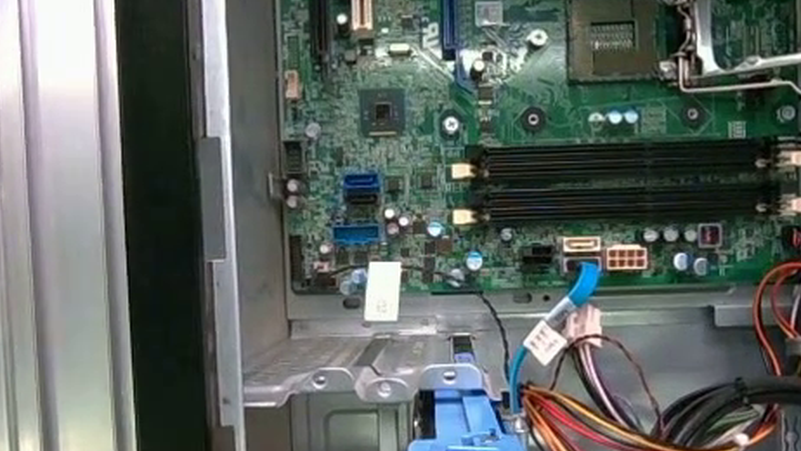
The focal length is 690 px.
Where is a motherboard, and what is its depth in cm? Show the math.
Location: (392, 106)
Edge pixels: (280, 69), (793, 63)
Span in pixels = √((793 - 280)² + (69 - 63)²) = 513 px
Real span ≈ 23.6 cm
Distance from the camera = focal length × real span / span in pixels = 690 × 23.6 / 513 = 31.7 cm
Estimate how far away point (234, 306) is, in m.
0.183
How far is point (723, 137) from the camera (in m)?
0.327
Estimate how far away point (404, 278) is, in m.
0.333
